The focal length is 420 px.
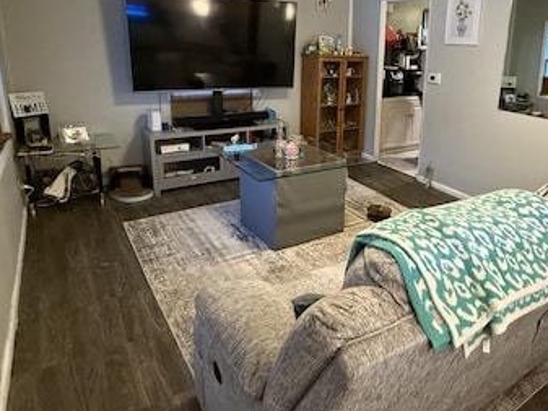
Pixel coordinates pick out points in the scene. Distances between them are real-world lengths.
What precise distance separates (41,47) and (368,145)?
340 cm

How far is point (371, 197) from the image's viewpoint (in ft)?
13.1

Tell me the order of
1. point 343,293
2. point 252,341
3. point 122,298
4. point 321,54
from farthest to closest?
1. point 321,54
2. point 122,298
3. point 252,341
4. point 343,293

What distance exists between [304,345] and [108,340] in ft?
5.36

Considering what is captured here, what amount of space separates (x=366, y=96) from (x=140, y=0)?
2599mm

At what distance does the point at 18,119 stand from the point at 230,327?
3088mm

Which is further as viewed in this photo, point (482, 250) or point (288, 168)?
point (288, 168)

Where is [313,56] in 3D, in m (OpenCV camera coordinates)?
(0.47, -1.73, 4.61)

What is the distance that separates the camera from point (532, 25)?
4.17m

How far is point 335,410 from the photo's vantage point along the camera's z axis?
1035mm

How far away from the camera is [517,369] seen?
67.0 inches

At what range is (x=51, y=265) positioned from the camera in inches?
123

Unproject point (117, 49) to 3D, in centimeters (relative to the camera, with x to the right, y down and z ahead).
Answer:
(-138, -148, 409)

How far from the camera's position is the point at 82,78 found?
4071 millimetres

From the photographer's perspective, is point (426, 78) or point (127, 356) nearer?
point (127, 356)

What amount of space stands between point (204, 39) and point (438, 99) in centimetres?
238

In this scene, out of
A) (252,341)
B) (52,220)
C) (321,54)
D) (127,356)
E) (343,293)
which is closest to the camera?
(343,293)

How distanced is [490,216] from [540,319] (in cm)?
60

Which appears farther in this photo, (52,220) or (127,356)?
(52,220)

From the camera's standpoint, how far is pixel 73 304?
2.70 m

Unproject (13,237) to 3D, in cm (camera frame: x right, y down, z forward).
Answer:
(-155, 16, 307)

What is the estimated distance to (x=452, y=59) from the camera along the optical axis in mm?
3648

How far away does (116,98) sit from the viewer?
4231 millimetres
